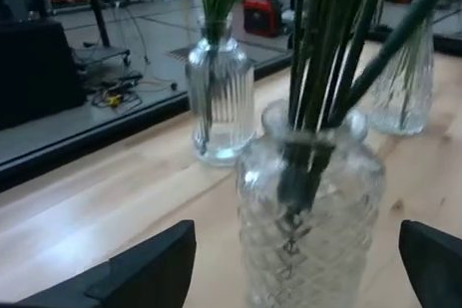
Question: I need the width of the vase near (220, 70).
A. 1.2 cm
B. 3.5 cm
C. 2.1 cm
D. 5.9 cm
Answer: D.

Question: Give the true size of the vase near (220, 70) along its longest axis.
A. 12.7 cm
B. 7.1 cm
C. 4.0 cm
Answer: A.

